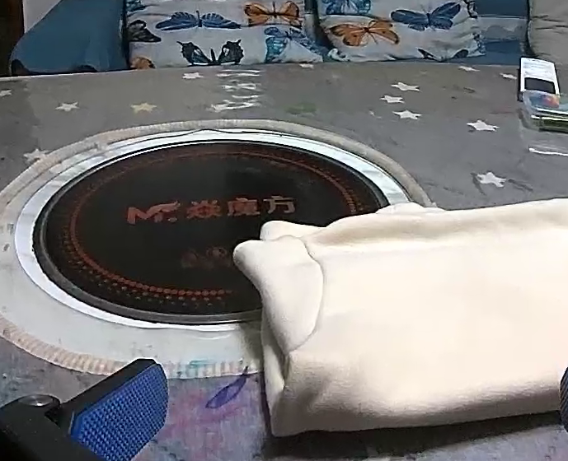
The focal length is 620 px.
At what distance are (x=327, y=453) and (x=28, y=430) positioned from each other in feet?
0.54

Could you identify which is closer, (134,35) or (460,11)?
(134,35)

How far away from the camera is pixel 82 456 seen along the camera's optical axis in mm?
80

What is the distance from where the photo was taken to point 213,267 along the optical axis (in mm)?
351

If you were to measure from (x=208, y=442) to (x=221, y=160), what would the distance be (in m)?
0.28

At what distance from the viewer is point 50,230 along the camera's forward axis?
38.5 centimetres

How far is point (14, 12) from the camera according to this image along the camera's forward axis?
6.749 ft

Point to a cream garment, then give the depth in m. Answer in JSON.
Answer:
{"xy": [494, 306], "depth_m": 0.275}

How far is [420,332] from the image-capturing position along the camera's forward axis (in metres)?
0.26

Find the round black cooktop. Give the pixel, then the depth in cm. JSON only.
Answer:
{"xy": [197, 240], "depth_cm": 37.7}

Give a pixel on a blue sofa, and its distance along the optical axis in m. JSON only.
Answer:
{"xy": [76, 34], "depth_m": 1.456}

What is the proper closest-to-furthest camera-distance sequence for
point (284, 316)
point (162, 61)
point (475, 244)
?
point (284, 316) → point (475, 244) → point (162, 61)

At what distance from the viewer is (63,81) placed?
653 millimetres

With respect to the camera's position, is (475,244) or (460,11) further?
(460,11)

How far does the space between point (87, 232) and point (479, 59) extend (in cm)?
198.6

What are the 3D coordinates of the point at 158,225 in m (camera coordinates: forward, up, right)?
(0.393, 0.003, -0.082)

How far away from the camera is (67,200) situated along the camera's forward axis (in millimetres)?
419

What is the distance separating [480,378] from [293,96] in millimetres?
424

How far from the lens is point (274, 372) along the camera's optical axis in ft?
0.83

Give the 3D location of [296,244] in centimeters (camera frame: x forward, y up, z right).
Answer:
(32.4, -0.7, 0.6)
